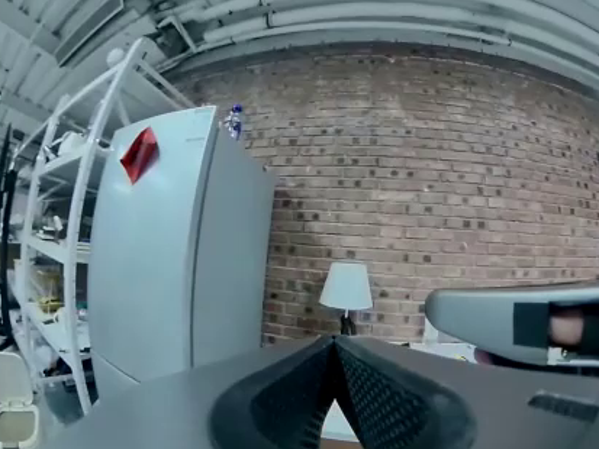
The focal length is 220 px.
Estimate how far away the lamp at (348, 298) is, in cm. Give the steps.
Real span ≈ 20.5 cm
Edges: (319, 298), (372, 298)
Span in pixels = 372 - 319 = 53 px
Distance = focal length · real span / span in pixels = 220 · 20.5 / 53 = 85.1 cm
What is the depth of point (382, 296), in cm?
98.1
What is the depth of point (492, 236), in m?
0.94
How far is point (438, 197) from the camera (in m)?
1.01
